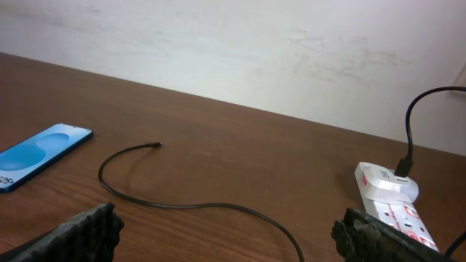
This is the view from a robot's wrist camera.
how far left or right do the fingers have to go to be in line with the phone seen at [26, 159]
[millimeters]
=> left 296
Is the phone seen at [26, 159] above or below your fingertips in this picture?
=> above
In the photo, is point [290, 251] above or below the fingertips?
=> below
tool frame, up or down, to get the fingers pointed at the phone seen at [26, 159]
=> down
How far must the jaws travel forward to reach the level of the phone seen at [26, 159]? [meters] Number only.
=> 0.216
